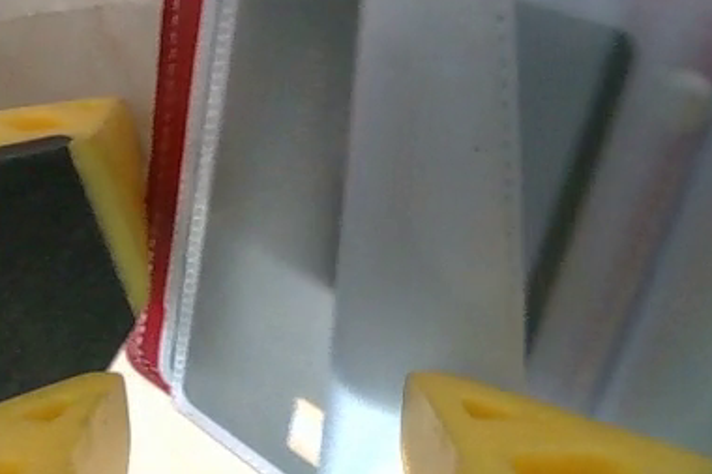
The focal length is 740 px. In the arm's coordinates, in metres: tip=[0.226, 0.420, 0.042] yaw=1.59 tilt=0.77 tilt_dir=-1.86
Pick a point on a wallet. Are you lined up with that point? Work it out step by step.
Wallet: pixel (169, 45)
Spot straight below the gripper: (323, 369)
Offset right in the picture ≈ -0.047 m
Offset up in the picture ≈ 0.039 m
Picture right, in the arm's axes = (cos(yaw), sin(yaw)) = (cos(1.59), sin(1.59)) = (-0.019, 1.000)
Picture up, in the arm's axes = (-sin(yaw), cos(yaw)) = (-1.000, -0.019)
Move = offset right * picture right + offset up * picture up = -0.047 * (-0.019, 1.000) + 0.039 * (-1.000, -0.019) = (-0.038, -0.048) m
Goal = tip + move = (0.226, 0.420) + (-0.038, -0.048) = (0.188, 0.372) m
Distance to move = sqrt((-0.038)^2 + (-0.048)^2) = 0.061 m
Lined up (within 0.02 m)? 0.061 >= 0.02, so no
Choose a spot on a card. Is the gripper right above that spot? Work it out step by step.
Card: pixel (280, 197)
Spot straight below the gripper: (323, 369)
Offset right in the picture ≈ -0.021 m
Offset up in the picture ≈ 0.016 m
Picture right, in the arm's axes = (cos(yaw), sin(yaw)) = (cos(1.59), sin(1.59)) = (-0.019, 1.000)
Picture up, in the arm's axes = (-sin(yaw), cos(yaw)) = (-1.000, -0.019)
Move = offset right * picture right + offset up * picture up = -0.021 * (-0.019, 1.000) + 0.016 * (-1.000, -0.019) = (-0.016, -0.021) m
Goal = tip + move = (0.226, 0.420) + (-0.016, -0.021) = (0.210, 0.399) m
Distance to move = sqrt((-0.016)^2 + (-0.021)^2) = 0.026 m
Lined up (within 0.02 m)? 0.026 >= 0.02, so no
